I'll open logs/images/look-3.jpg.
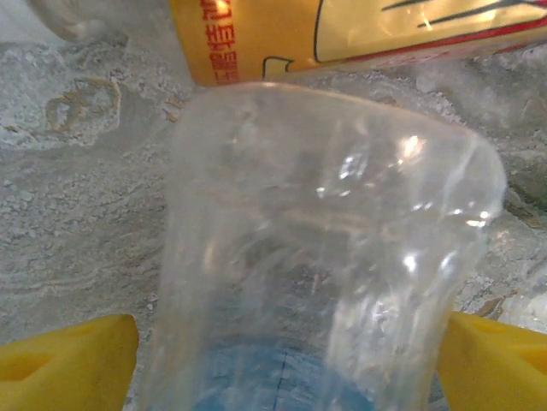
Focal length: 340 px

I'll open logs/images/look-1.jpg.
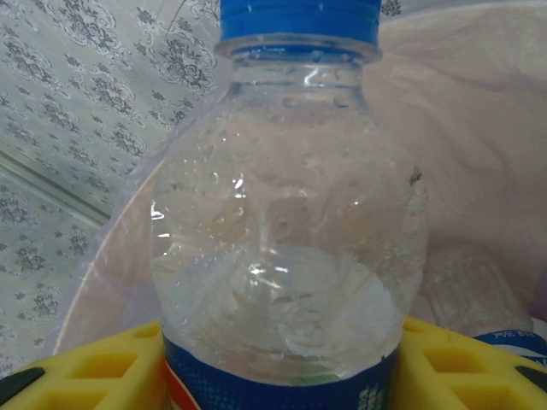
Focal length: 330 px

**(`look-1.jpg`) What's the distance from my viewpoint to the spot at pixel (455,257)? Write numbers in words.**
twenty-seven centimetres

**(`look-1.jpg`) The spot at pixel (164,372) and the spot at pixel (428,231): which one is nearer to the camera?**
the spot at pixel (164,372)

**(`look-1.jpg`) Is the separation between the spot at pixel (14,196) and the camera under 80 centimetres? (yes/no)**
yes

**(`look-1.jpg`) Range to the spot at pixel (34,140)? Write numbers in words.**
forty-nine centimetres

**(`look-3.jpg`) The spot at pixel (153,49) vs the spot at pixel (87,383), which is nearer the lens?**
the spot at pixel (87,383)

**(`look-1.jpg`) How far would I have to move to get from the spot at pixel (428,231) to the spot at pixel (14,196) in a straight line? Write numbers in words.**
sixty-three centimetres

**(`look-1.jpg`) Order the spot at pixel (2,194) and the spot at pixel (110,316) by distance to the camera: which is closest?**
the spot at pixel (110,316)

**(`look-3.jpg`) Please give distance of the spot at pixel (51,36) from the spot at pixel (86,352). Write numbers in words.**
eight centimetres

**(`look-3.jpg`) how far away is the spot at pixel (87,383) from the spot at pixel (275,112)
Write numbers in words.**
eight centimetres

